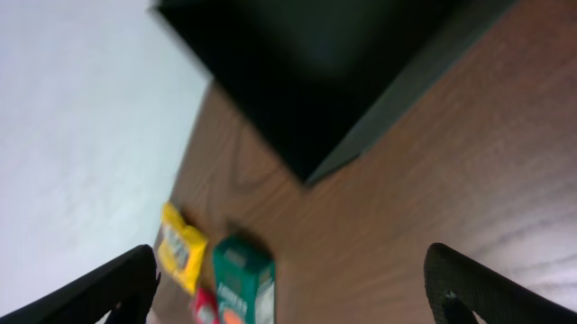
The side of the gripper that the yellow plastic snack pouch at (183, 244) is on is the left.
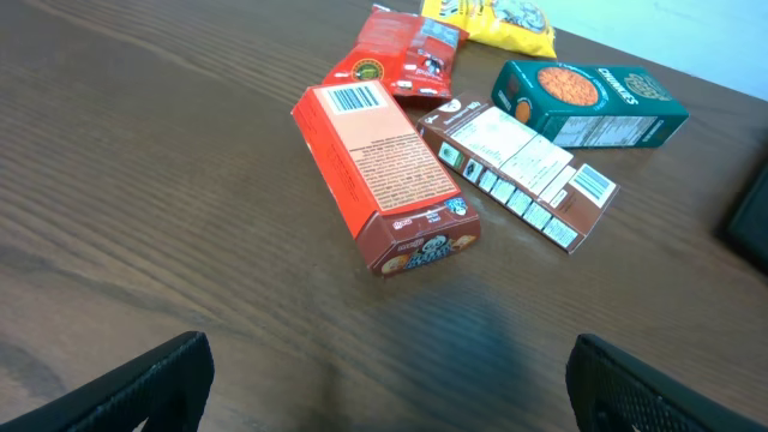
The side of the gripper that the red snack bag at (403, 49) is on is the right.
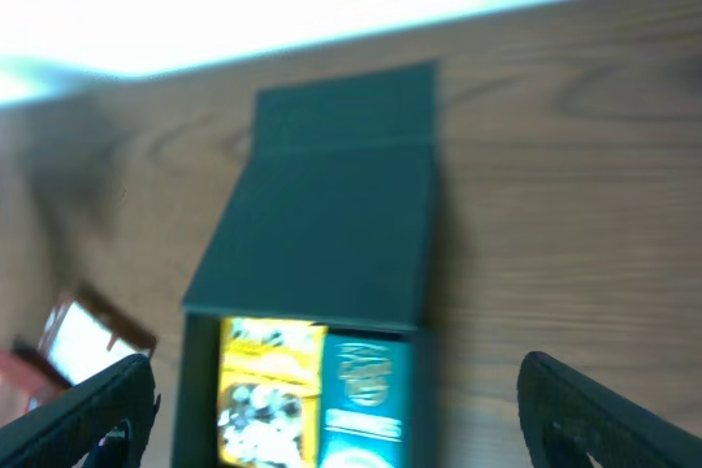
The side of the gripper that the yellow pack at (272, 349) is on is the left.
